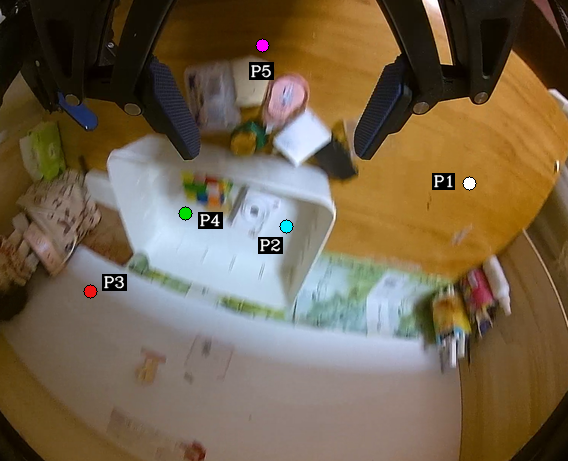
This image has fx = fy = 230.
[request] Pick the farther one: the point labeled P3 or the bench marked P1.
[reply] The point labeled P3
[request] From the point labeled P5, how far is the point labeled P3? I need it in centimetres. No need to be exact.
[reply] 53 cm
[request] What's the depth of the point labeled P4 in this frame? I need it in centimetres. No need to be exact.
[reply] 41 cm
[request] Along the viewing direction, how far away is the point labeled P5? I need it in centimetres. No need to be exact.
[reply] 21 cm
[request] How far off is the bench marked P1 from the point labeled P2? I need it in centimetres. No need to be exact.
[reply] 32 cm
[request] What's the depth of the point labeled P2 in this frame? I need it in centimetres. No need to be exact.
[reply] 39 cm
